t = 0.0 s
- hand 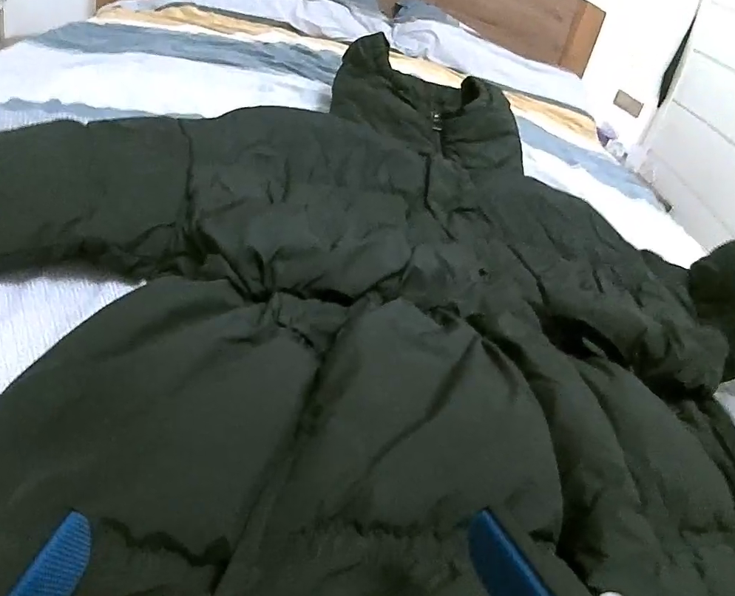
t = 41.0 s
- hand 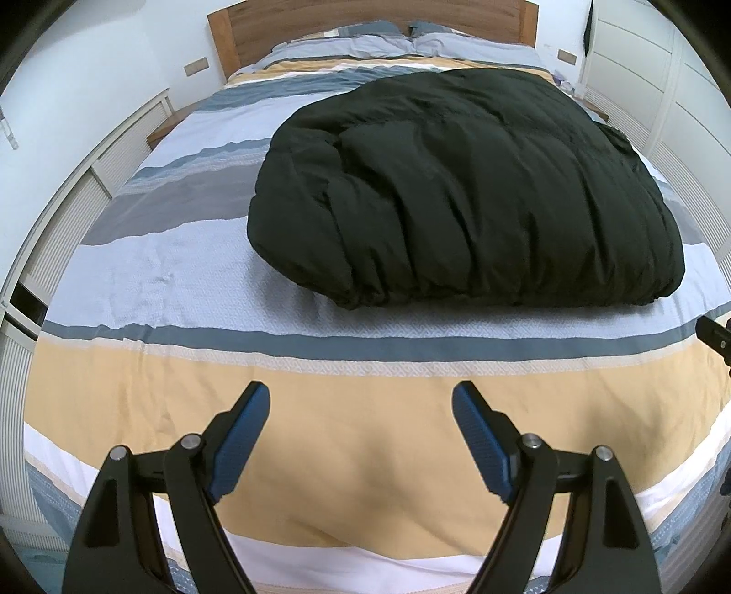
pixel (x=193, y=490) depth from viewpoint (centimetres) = 4.9
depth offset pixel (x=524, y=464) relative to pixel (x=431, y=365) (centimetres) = -17.0
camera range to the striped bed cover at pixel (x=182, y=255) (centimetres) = 32.6
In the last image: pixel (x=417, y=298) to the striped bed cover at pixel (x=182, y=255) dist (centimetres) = 31.9
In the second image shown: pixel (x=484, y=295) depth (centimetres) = 20.2
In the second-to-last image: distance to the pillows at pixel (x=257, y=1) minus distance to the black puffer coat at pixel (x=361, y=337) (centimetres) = 92.5
